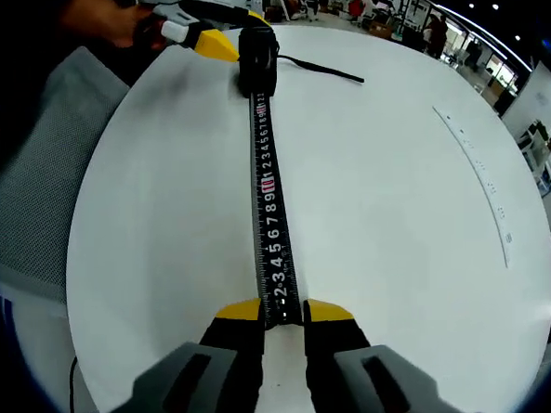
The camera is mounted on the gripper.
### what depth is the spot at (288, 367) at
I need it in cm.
Maybe 10.3 centimetres.

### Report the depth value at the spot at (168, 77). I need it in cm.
Close to 26.5 centimetres.

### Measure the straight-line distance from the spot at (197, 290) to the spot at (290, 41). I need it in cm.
roughly 47.9 centimetres

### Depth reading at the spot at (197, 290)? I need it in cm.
Somewhere near 12.7 centimetres.

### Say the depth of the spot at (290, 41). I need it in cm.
Depth: 32.2 centimetres.

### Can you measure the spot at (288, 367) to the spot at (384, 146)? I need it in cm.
Around 22.3 centimetres, point to point.

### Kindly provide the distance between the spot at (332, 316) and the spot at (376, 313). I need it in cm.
I'd say 6.5 centimetres.

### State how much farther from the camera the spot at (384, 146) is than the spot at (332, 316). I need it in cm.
Looks like 10.0 centimetres.

